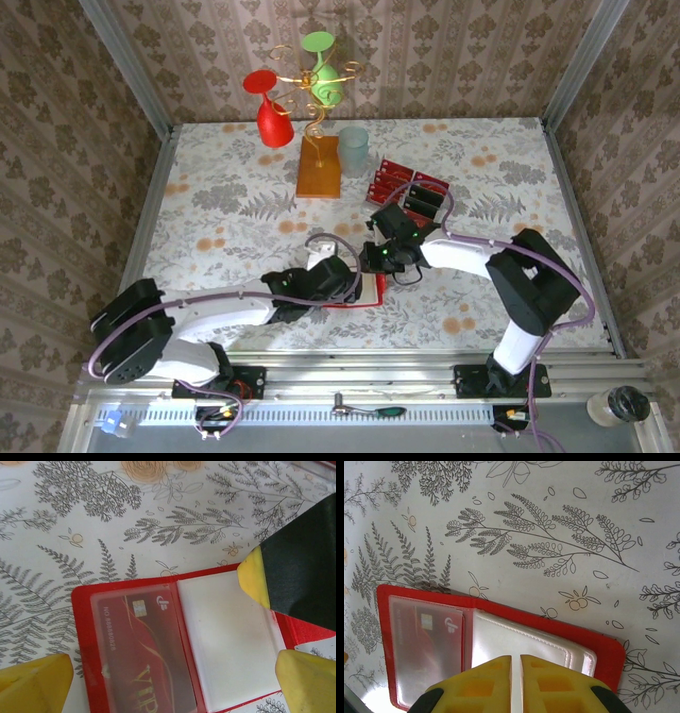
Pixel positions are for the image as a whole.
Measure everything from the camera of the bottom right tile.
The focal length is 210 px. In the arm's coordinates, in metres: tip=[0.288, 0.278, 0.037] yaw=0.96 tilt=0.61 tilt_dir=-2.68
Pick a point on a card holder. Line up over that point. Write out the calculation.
Card holder: pixel (491, 639)
Going straight down, the gripper lands at: (533, 649)
Gap right in the image ≈ -0.029 m
Gap up in the image ≈ -0.001 m
Image right, in the arm's axes = (cos(yaw), sin(yaw)) = (cos(0.96), sin(0.96)) = (0.574, 0.819)
Image up, in the arm's axes = (-sin(yaw), cos(yaw)) = (-0.819, 0.574)
Move = gap right × image right + gap up × image up = -0.029 × (0.574, 0.819) + (-0.001) × (-0.819, 0.574) = (-0.016, -0.024) m
Goal = tip + move = (0.288, 0.278) + (-0.016, -0.024) = (0.272, 0.254) m
Distance to move = √((-0.016)² + (-0.024)²) = 0.029 m
Already lined up (within 0.02 m)? 0.029 ≥ 0.02, so no
